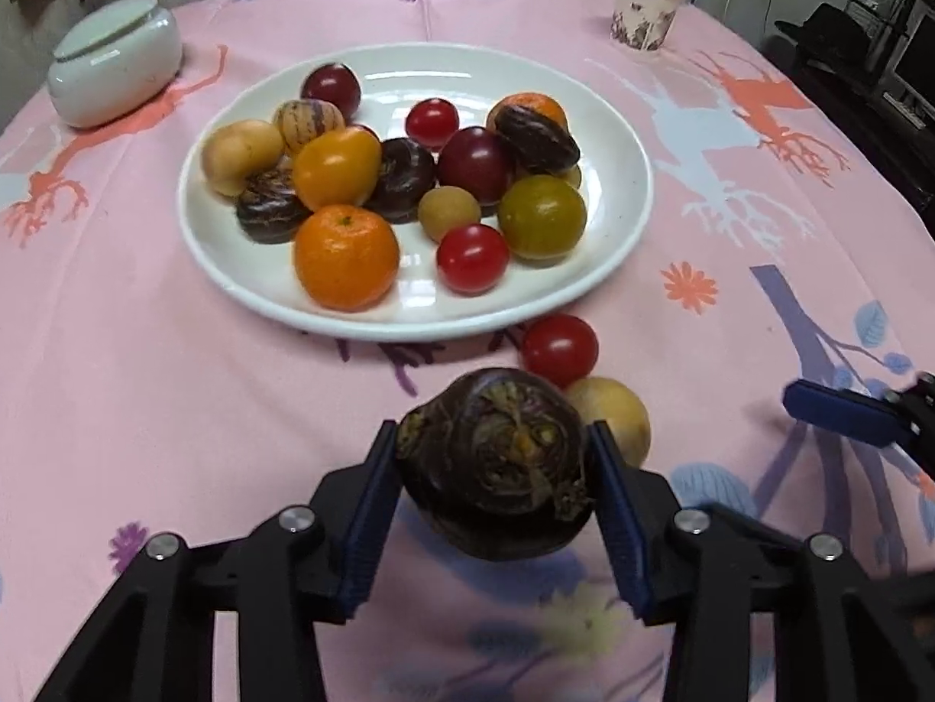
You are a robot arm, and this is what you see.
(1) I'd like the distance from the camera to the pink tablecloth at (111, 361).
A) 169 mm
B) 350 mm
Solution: A
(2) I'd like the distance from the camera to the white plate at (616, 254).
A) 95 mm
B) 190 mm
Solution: B
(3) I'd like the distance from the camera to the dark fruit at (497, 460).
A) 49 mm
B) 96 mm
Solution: B
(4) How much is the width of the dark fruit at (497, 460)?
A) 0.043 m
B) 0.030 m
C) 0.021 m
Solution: A
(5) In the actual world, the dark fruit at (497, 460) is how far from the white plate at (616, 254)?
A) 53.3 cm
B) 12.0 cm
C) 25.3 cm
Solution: B
